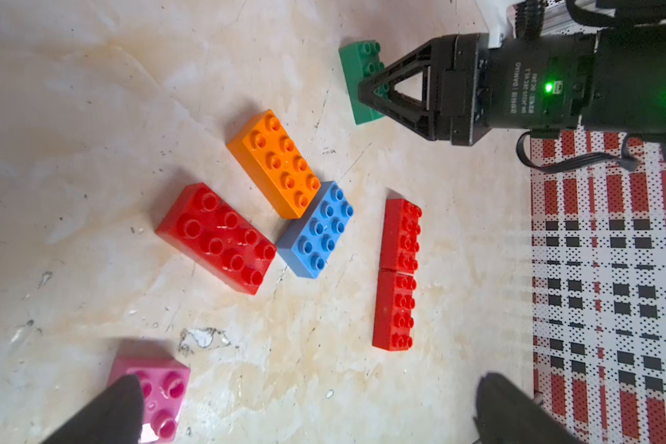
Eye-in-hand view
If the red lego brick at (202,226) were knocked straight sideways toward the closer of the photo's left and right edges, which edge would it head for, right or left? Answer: left
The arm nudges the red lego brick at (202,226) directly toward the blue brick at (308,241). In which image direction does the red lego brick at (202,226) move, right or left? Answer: right
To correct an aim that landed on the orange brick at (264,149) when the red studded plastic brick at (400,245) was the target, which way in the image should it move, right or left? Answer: right
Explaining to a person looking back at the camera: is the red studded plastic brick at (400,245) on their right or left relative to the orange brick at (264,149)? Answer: left
